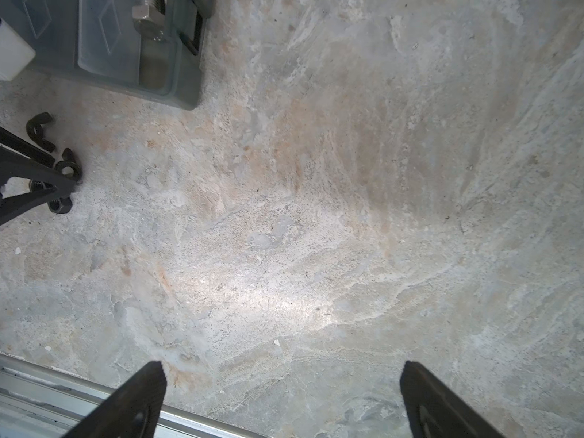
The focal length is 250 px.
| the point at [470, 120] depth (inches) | 7.8 |
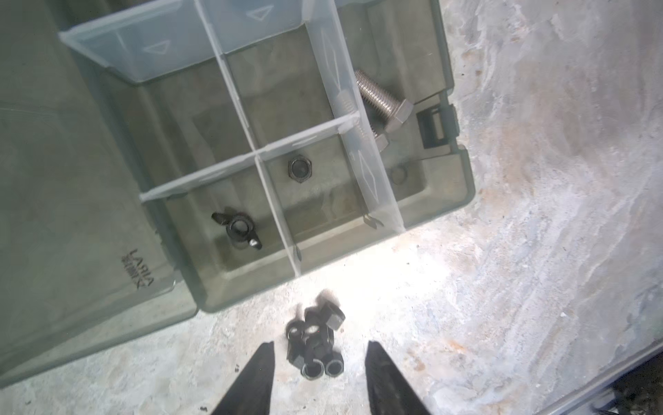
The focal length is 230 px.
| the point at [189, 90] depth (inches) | 6.5 |
